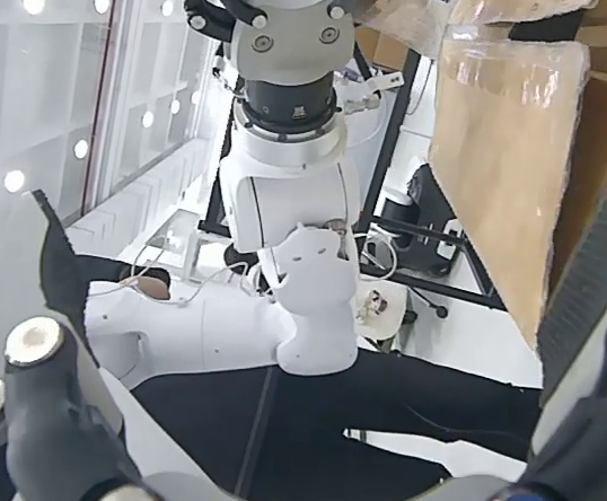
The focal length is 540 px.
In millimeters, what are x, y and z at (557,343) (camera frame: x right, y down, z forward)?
(39, 15, 87)

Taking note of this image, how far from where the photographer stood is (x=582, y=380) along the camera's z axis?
0.073 meters

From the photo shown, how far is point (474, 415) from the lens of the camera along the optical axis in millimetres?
1036

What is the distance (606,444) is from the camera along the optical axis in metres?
0.065

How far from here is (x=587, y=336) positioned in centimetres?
7.9

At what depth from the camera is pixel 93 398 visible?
8.2 centimetres

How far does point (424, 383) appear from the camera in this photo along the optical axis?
41.79 inches

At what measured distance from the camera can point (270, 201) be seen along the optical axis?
1.249ft

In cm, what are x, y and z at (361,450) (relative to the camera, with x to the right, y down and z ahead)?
(10.0, 34.5, 102.2)

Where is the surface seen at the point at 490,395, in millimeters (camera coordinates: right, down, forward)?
(338, 271, 1046)

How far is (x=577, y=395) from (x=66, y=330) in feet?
0.233

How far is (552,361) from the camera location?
0.087 meters

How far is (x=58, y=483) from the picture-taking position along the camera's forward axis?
0.229 ft
